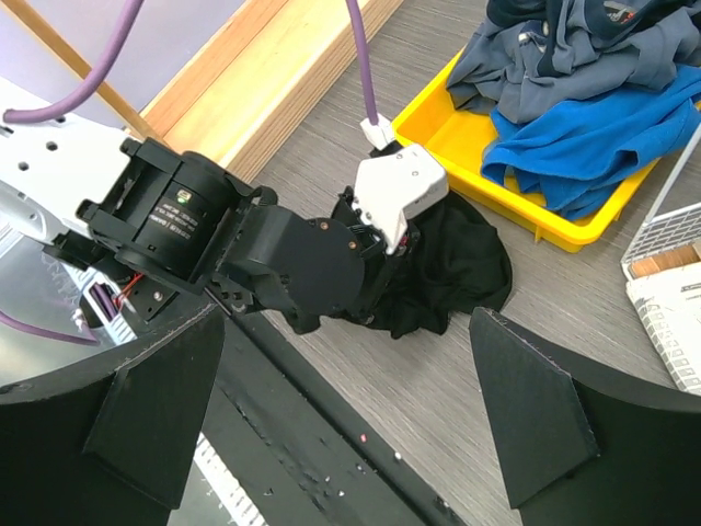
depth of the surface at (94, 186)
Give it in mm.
around 239 mm

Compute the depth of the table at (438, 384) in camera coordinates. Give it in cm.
around 40.7 cm

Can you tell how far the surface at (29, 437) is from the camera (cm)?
around 6.1 cm

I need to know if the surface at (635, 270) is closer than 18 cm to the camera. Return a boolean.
false

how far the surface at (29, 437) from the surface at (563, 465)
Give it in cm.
around 9.1 cm

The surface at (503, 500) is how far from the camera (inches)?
around 13.8 in

